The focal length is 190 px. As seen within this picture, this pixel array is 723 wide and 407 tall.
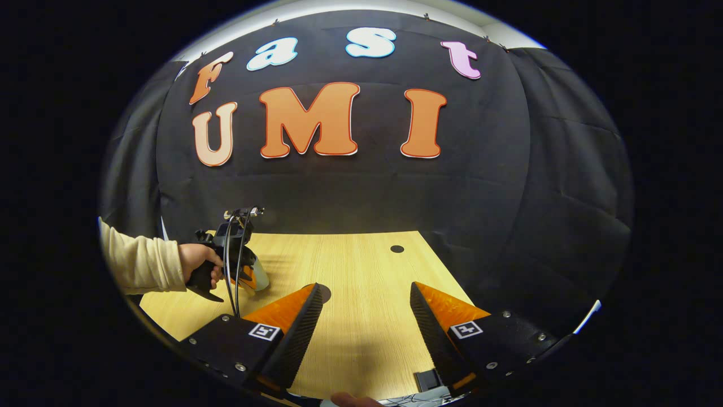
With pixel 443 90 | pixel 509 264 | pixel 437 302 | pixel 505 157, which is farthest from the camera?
pixel 509 264

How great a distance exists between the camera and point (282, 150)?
605 mm

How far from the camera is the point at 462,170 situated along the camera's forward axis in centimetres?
66.2

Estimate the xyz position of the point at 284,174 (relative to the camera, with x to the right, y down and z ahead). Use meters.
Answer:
(-0.302, -0.153, 0.652)

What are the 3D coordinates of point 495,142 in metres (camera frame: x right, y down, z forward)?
(0.575, -0.325, 0.578)

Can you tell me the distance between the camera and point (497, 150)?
1.927ft

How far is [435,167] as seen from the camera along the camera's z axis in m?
0.662

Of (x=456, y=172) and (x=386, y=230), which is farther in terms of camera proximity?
(x=386, y=230)

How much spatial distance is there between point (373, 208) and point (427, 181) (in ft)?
0.834

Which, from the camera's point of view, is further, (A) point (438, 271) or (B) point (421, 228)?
(B) point (421, 228)

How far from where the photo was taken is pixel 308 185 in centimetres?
68.0

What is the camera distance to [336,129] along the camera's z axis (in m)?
0.579

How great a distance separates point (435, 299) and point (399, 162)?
609 mm

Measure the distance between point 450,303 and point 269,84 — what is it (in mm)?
826

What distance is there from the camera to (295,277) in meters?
0.506

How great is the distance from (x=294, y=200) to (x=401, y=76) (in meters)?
0.703

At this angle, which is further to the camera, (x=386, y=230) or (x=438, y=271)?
(x=386, y=230)

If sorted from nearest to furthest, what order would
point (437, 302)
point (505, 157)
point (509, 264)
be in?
point (437, 302) < point (505, 157) < point (509, 264)

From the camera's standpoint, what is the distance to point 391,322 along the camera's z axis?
1.141ft

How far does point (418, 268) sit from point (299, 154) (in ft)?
2.049

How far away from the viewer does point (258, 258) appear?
588 mm

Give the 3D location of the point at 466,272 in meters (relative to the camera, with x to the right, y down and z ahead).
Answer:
(0.575, 0.396, 0.826)

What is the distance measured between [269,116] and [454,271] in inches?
47.16
